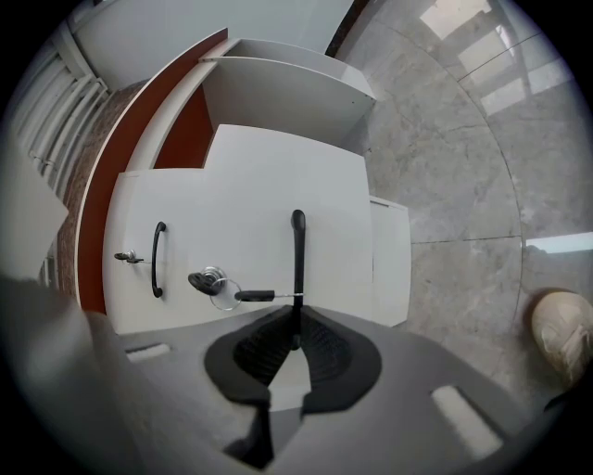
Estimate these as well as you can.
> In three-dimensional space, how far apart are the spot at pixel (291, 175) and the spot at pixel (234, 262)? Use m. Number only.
0.094
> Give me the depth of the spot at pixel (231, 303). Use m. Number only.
0.101
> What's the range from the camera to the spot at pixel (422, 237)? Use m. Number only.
0.302
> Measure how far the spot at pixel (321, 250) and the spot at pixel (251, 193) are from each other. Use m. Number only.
0.082
